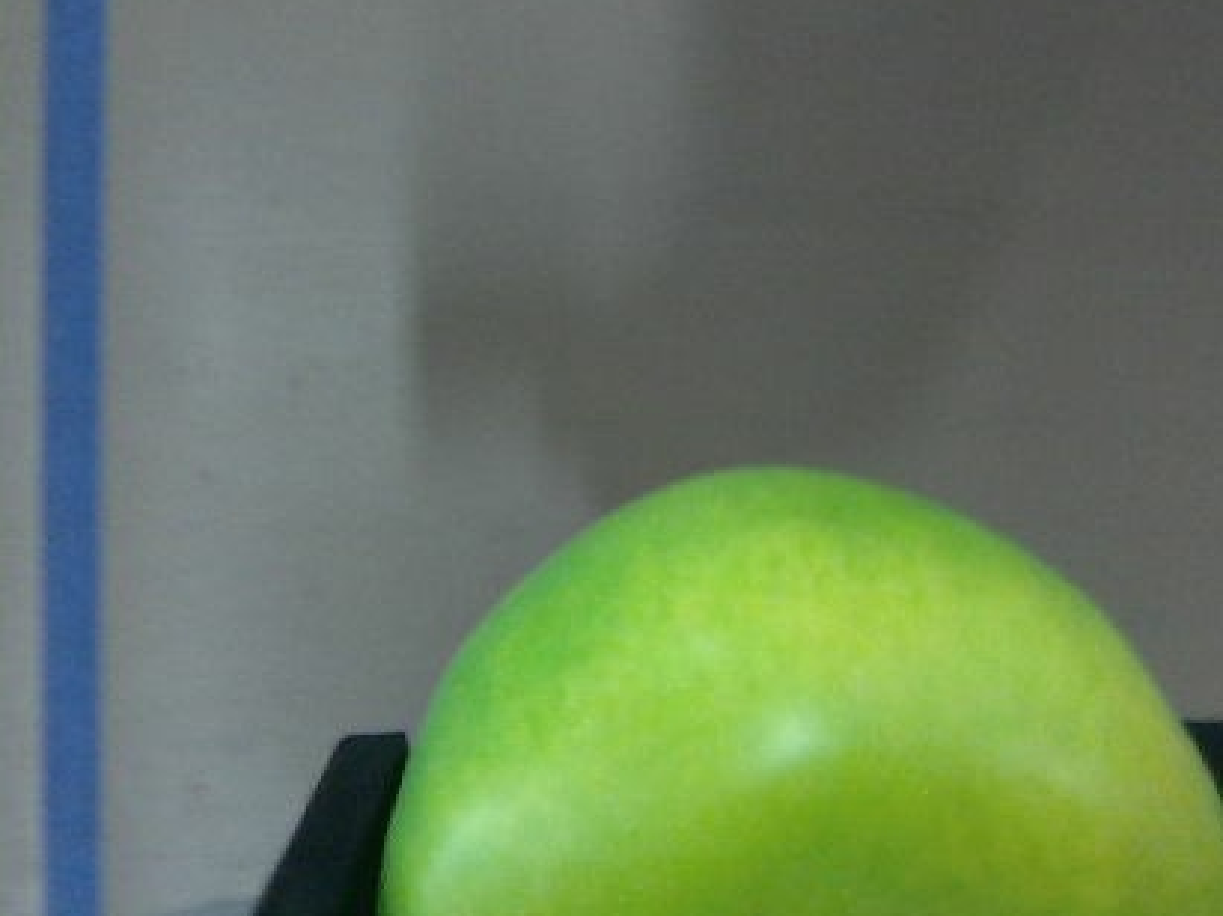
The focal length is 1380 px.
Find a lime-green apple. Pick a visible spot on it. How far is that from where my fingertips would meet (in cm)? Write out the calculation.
Where the fingertips would meet: at (781, 770), depth ≈ 16.0 cm
Lime-green apple: at (790, 730), depth ≈ 12.7 cm
Ahead = object depth - fingertip depth = 12.7 - 16.0 = -3.3 cm
Right of the fingertips ≈ -0.2 cm
Down from the fingertips ≈ -1.6 cm
Straight-line distance = √(ahead² + right² + down²) = √((-3.3)² + (-0.2)² + (-1.6)²) = 3.7 cm
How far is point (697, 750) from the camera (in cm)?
12.7
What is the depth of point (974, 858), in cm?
12.3
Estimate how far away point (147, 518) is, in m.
0.239
